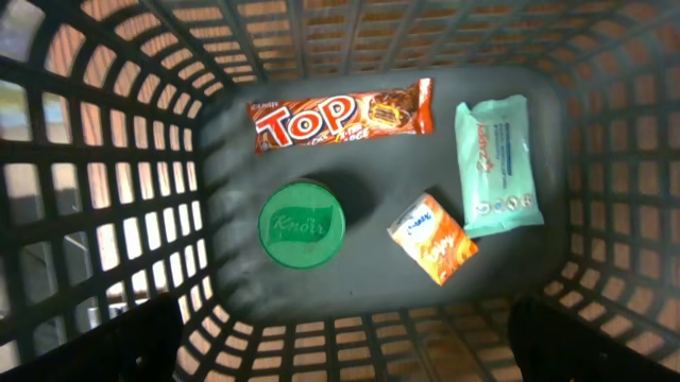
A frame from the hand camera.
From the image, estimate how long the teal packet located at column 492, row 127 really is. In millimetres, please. 125
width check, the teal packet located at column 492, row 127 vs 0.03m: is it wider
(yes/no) yes
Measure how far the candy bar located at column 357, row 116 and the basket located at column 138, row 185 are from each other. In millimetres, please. 187
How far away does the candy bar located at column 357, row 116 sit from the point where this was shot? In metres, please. 0.32
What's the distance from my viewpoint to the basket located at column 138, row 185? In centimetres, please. 23
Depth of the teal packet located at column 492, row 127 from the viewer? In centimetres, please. 32
